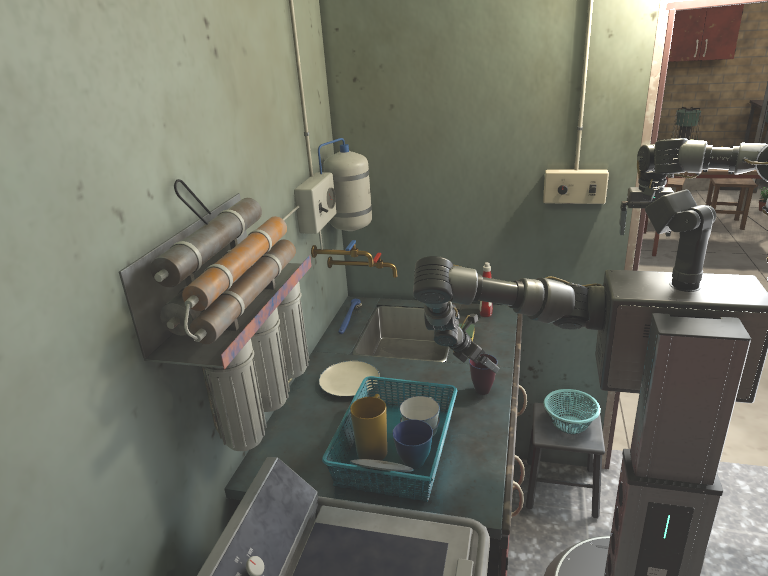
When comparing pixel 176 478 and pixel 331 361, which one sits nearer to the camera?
pixel 176 478

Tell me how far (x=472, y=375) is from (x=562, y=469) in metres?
1.153

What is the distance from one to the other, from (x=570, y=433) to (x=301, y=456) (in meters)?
1.214

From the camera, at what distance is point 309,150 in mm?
2024

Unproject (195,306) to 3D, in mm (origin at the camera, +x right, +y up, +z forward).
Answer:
(-384, -38, 1178)

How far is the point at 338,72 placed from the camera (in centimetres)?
217.3

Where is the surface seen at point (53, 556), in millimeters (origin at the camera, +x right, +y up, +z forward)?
(-575, -467, 1006)

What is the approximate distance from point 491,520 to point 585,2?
1.621 meters

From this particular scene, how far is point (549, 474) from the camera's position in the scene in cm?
267.6

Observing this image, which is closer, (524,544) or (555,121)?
(555,121)

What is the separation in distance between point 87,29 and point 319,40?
120.4cm

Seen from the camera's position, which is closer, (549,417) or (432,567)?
(432,567)

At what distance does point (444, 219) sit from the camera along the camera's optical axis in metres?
2.331

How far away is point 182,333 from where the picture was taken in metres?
1.245

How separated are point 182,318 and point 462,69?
1.385m

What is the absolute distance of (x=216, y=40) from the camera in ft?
4.693

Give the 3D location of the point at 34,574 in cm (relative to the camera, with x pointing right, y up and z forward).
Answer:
(-58.5, -47.9, 96.8)

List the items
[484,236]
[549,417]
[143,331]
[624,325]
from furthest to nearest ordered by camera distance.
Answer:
1. [549,417]
2. [484,236]
3. [624,325]
4. [143,331]

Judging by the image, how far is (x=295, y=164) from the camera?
1.947 m

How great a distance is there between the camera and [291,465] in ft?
5.404

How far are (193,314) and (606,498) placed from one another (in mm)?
2084

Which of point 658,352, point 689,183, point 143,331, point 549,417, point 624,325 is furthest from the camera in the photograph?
point 689,183

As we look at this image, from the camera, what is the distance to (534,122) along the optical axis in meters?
2.087
